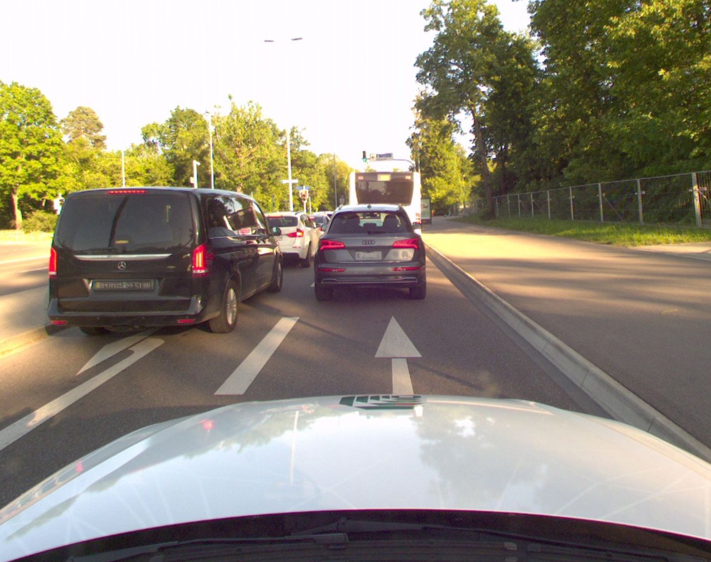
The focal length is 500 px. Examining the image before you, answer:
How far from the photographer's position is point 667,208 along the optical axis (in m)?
19.3

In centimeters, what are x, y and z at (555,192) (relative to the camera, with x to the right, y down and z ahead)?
(1337, -588, 3228)

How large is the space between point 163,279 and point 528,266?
7.76 m

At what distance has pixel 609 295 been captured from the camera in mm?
7104

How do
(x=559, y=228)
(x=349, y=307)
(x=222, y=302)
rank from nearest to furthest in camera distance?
1. (x=222, y=302)
2. (x=349, y=307)
3. (x=559, y=228)

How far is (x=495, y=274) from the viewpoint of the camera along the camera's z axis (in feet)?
32.2

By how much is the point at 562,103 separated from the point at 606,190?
6.37m

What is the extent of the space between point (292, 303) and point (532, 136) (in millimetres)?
30942

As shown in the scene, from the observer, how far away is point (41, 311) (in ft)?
25.2

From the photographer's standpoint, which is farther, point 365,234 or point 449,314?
point 365,234

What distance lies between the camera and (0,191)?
7107 cm

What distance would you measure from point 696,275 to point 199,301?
7.87 meters

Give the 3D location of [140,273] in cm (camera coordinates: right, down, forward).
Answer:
(-238, -11, 570)

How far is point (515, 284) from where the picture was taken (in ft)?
27.8

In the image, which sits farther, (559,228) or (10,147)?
(10,147)

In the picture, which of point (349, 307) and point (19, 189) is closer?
point (349, 307)

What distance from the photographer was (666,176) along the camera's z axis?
18450mm

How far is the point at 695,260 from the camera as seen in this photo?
9.86m

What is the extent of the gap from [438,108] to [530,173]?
10.1m

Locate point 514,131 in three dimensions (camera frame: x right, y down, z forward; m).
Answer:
(12.73, -11.74, 37.96)

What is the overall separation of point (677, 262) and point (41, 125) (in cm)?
7943

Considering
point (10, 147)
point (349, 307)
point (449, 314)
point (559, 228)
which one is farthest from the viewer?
point (10, 147)

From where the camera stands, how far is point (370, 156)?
118 feet
